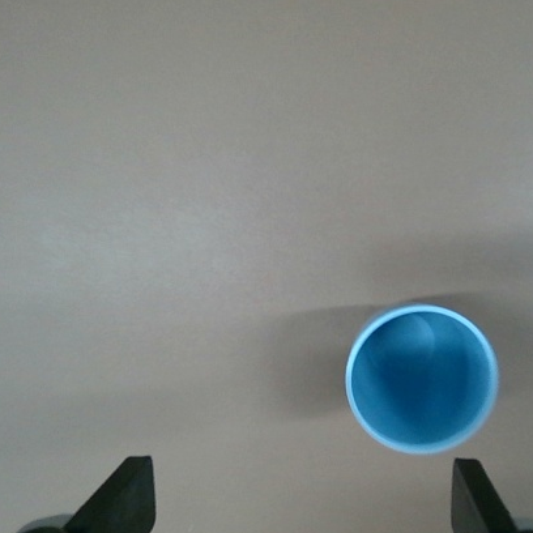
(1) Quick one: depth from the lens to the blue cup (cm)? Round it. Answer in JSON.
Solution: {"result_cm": 36}
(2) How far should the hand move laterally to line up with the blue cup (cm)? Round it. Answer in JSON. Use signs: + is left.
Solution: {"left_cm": -7}
